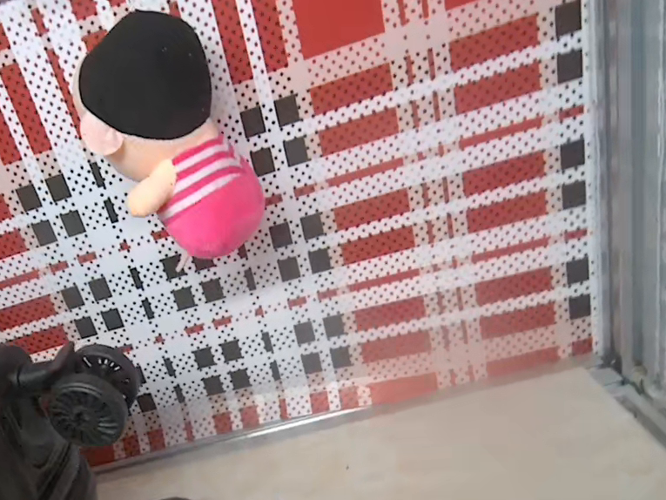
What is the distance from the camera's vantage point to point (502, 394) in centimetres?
60.2

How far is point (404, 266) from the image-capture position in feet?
1.939

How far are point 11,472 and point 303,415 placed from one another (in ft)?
1.139

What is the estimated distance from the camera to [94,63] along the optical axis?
40.9 centimetres

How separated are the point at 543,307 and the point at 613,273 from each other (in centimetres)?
6.3

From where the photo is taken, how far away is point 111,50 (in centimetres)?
41.9

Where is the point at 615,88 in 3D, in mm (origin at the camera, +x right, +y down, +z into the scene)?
(207, -110, 541)

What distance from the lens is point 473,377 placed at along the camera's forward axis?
0.631m

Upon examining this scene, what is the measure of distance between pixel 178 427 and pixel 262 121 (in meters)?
0.307

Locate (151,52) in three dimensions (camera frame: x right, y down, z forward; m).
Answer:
(-0.135, -0.133, 0.433)

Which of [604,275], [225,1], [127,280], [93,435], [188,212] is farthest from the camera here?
[604,275]

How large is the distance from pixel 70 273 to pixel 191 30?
0.779 feet

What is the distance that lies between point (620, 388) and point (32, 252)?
0.562 metres

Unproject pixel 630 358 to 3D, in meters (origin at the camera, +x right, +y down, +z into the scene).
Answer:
(0.274, 0.103, 0.631)

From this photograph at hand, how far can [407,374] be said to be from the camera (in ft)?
2.034

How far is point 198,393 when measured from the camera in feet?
1.956

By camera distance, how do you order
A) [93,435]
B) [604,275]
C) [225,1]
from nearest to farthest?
[93,435] < [225,1] < [604,275]

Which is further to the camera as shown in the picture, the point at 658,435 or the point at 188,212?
the point at 658,435

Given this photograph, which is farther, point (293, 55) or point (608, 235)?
point (608, 235)

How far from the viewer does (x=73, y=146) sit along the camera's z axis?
50.4cm

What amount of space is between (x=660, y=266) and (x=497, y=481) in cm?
23.5

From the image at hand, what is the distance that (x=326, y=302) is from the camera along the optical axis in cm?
58.9

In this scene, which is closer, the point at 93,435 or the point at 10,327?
the point at 93,435
